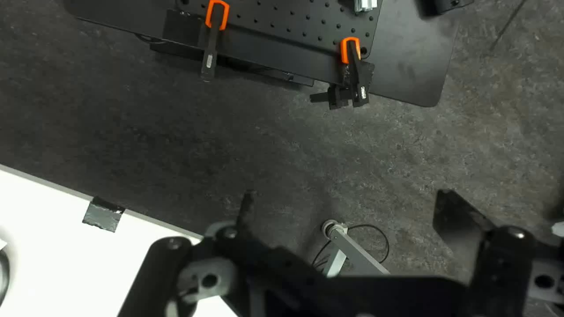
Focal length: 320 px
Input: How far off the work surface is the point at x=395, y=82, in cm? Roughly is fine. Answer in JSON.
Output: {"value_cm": 0}
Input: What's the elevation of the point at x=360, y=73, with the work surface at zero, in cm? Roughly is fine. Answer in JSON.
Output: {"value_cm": 5}
